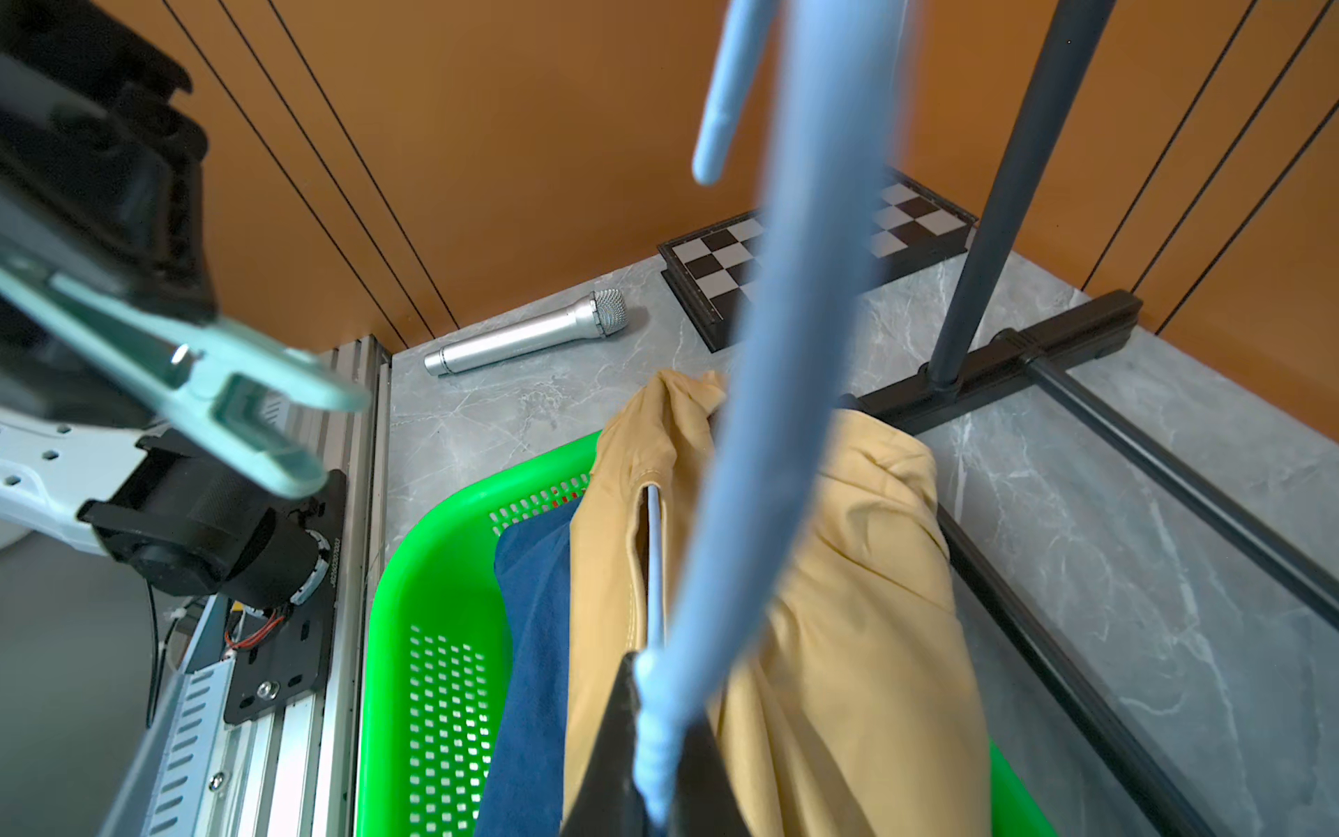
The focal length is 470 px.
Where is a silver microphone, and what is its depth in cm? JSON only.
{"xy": [528, 329], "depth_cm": 52.1}
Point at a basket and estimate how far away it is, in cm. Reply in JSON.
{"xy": [434, 652], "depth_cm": 28.4}
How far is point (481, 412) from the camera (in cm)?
50.0
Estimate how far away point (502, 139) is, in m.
0.526
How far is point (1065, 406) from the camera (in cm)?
36.9
